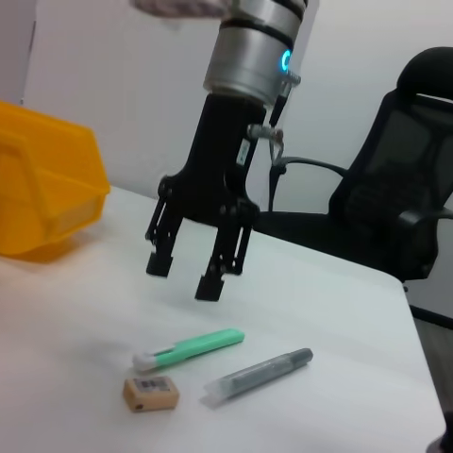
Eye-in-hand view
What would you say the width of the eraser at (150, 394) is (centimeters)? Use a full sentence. To fit around the eraser at (150, 394), the fingers should spread 2.2cm.
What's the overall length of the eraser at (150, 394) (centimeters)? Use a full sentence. The longest measurement of the eraser at (150, 394) is around 3.6cm.
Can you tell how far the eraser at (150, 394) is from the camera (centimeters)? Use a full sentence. In camera coordinates, the eraser at (150, 394) has a depth of 37.1cm.
